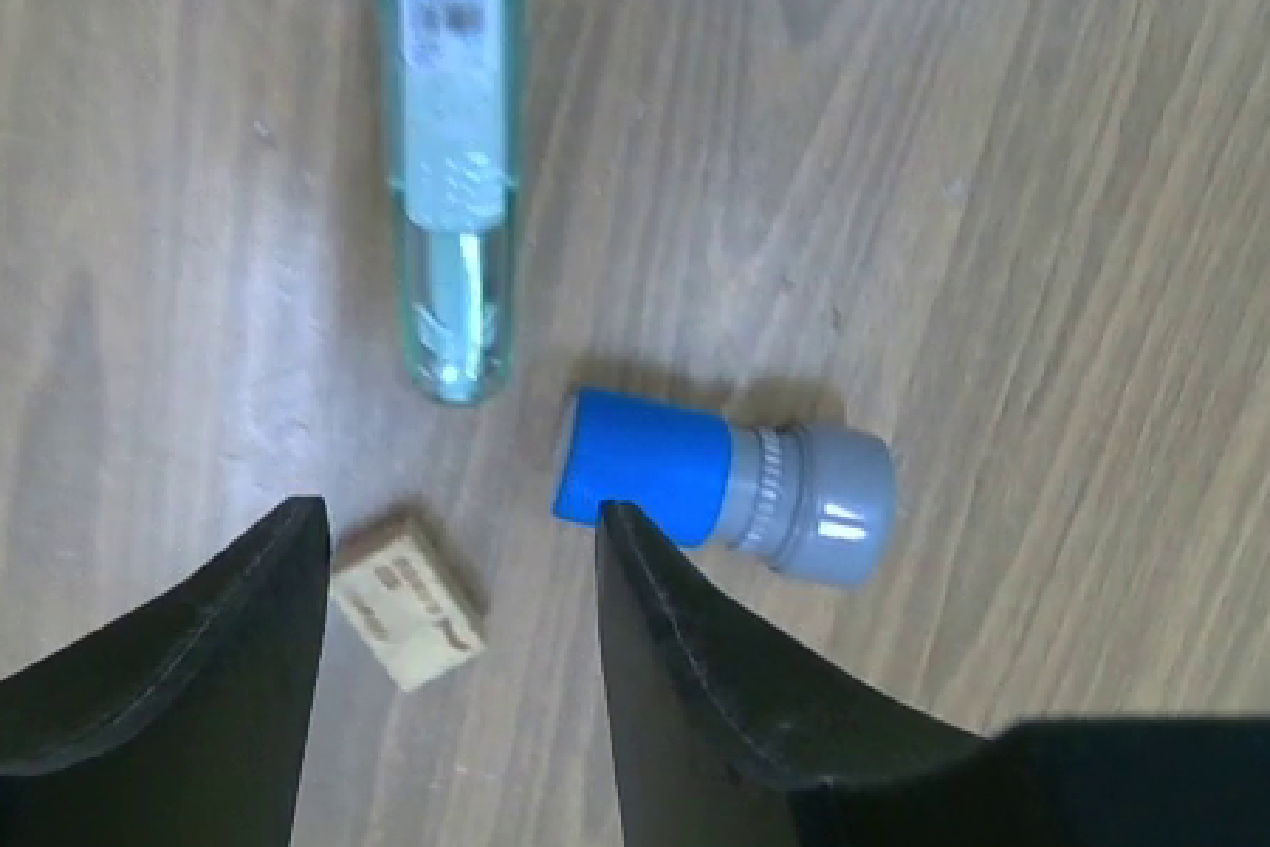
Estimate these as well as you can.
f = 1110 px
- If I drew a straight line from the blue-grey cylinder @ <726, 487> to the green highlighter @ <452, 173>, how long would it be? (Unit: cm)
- Around 7.9 centimeters.
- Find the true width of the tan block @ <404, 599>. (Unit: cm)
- Around 2.5 centimeters, I'd say.
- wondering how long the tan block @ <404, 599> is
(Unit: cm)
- Roughly 3.6 centimeters at its longest.
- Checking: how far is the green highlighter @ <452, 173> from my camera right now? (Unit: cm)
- It's about 20.5 centimeters away.
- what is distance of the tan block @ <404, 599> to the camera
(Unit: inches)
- 9.2 inches.
